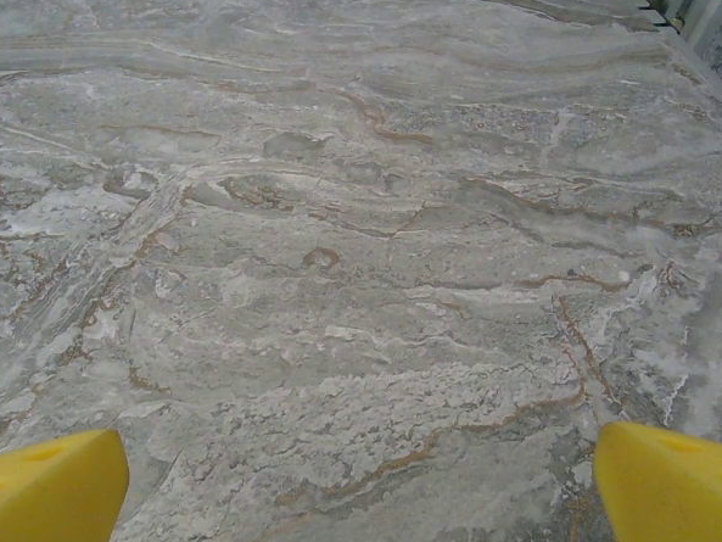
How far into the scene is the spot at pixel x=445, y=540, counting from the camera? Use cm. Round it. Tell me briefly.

Close to 13 centimetres.

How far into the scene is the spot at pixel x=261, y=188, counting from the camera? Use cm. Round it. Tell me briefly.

Close to 22 centimetres.

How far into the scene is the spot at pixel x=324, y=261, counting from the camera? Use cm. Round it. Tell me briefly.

Close to 20 centimetres.

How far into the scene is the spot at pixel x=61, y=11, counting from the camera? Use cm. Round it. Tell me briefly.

Close to 34 centimetres.

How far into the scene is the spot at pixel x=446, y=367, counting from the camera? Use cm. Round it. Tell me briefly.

Close to 17 centimetres.

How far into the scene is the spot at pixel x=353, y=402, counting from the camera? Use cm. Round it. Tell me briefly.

Close to 16 centimetres.

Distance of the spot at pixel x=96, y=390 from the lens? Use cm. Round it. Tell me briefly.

It's roughly 16 centimetres from the lens.

